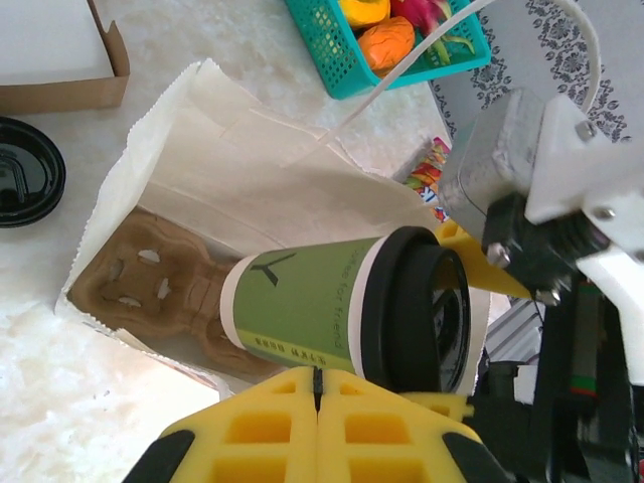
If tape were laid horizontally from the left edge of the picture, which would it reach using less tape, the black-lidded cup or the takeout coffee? the black-lidded cup
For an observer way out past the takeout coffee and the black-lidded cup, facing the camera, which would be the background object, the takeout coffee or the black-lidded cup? the takeout coffee
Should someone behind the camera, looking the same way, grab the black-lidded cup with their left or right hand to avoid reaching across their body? left
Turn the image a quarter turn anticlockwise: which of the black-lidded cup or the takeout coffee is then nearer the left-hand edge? the black-lidded cup
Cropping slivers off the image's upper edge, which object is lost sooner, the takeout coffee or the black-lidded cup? the black-lidded cup
